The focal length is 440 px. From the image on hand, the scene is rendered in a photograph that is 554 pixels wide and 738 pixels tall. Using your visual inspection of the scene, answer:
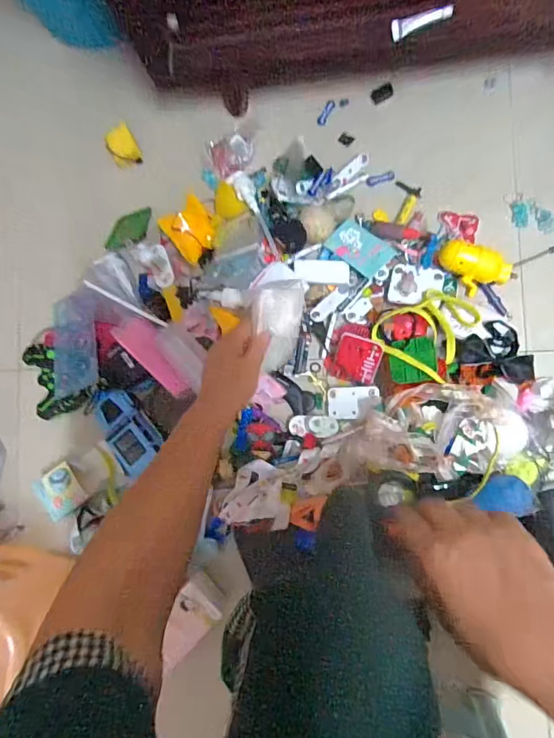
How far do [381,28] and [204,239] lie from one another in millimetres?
401

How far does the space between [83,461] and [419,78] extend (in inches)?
31.06

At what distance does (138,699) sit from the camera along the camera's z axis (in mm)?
255

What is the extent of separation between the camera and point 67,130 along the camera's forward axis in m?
0.883

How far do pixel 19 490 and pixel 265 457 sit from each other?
455 mm

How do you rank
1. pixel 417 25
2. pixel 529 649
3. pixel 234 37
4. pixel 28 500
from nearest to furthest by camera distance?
pixel 529 649, pixel 417 25, pixel 234 37, pixel 28 500

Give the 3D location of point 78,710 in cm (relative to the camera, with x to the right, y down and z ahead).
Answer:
(-10.3, 17.7, 22.7)

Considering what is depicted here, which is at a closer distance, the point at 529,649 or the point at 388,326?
the point at 529,649

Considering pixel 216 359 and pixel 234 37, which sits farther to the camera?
pixel 234 37

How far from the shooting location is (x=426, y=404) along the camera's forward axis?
626 mm

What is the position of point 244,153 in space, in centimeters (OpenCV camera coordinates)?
(-5.2, -34.3, 69.5)

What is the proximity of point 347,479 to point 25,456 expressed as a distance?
548mm

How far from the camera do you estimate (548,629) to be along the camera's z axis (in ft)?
0.802

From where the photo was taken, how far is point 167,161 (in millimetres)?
1011

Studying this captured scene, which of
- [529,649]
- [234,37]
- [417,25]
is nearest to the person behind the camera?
[529,649]

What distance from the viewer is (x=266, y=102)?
68.8cm

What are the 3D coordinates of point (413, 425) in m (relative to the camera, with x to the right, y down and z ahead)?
(0.187, 0.077, 0.597)

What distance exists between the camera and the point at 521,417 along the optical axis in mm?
604

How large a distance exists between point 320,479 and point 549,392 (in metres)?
0.338

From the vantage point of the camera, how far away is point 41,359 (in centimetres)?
68.9

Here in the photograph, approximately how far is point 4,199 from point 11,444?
440mm

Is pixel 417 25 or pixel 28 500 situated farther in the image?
pixel 28 500

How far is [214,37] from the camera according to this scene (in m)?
0.637
